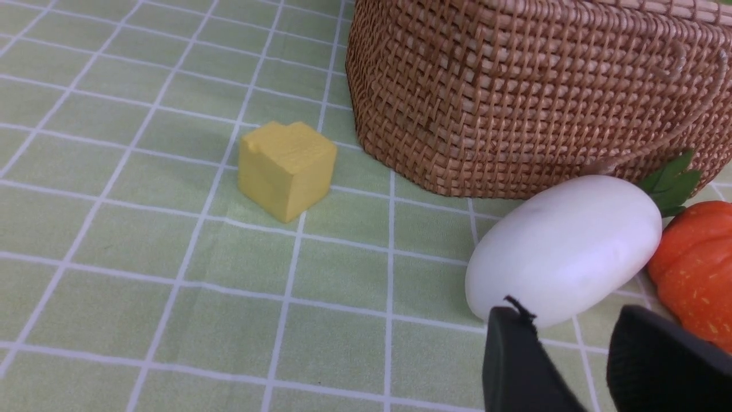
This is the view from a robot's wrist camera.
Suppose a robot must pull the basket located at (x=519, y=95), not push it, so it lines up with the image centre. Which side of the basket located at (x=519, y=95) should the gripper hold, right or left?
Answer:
left
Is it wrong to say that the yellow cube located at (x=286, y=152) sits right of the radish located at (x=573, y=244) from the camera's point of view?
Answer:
yes
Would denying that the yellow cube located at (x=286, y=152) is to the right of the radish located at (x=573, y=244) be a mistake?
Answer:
no
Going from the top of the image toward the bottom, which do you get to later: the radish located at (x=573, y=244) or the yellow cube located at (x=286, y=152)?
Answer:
the radish
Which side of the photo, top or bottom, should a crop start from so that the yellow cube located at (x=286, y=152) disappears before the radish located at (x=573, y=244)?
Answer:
top
